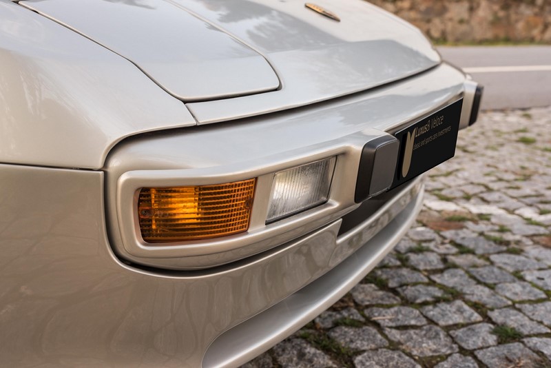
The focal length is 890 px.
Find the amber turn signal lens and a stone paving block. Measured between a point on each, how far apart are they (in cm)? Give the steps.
Amber turn signal lens: pixel (194, 211), depth ≈ 106.9 cm
Stone paving block: pixel (423, 340), depth ≈ 157.8 cm
Difference across the image ≈ 43.5 cm
Depth difference = 157.8 - 106.9 = 50.9 cm
Straight-line distance = sqrt(difference across the image^2 + depth difference^2) = sqrt(43.5^2 + 50.9^2) = 67.0 cm
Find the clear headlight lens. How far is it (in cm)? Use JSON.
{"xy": [300, 189], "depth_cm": 115.2}
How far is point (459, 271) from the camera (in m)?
1.868
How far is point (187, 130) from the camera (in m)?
1.095
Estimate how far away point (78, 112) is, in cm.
104.4
